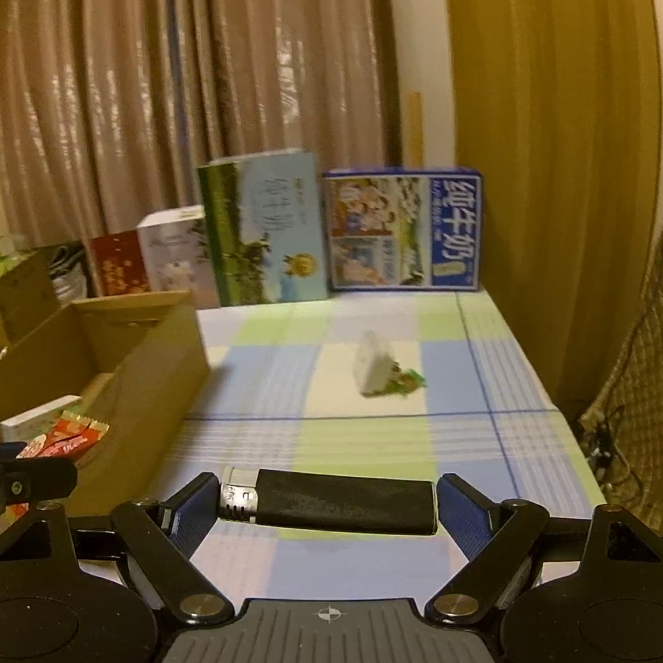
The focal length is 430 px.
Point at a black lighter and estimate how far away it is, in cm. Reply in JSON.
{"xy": [330, 501], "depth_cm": 13.6}
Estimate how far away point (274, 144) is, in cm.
147.2
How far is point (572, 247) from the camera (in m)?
0.826
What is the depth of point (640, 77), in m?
0.581
